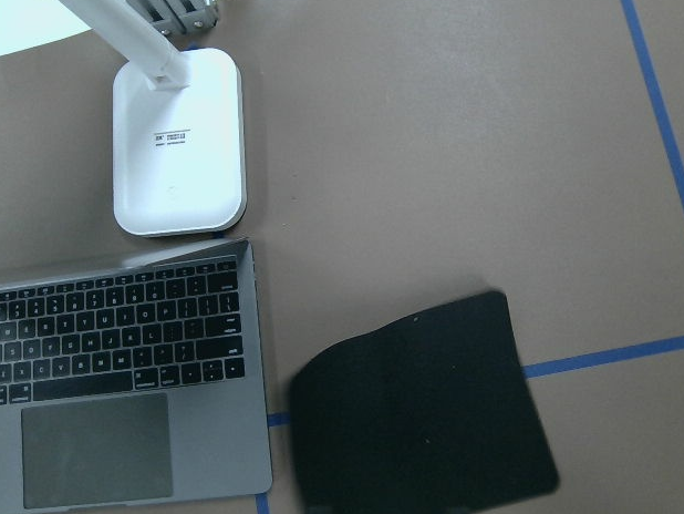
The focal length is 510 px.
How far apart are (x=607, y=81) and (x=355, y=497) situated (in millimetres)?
409

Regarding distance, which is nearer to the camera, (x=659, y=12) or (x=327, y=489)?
(x=327, y=489)

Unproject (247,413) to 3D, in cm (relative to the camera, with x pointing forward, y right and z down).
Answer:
(42.6, -7.9, 13.1)

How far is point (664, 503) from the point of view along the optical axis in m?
0.39

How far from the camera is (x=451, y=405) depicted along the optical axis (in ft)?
1.36

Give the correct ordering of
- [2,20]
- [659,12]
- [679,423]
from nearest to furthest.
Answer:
[679,423] < [659,12] < [2,20]

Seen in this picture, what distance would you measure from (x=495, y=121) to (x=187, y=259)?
29.6cm

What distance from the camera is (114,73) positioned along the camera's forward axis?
0.49 meters

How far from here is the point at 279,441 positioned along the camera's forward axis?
42.6cm

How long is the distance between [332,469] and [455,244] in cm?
21.2

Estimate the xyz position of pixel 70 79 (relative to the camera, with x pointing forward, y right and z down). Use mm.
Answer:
(496, -264, -173)

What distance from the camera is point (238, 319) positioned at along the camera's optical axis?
438 millimetres

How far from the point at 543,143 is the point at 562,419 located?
0.23 m

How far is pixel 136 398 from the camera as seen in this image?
438 mm

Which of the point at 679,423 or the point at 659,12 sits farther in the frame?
the point at 659,12

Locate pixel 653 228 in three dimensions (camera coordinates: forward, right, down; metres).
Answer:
(0.417, 0.255, -0.023)

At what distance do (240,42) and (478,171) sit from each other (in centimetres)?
25.3

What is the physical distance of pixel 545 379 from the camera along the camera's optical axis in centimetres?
41.0

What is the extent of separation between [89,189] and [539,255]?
16.09 inches

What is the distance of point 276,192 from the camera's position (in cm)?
45.8

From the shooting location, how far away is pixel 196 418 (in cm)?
43.0

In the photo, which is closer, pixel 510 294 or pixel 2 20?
pixel 510 294

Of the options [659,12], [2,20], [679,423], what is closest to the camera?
[679,423]
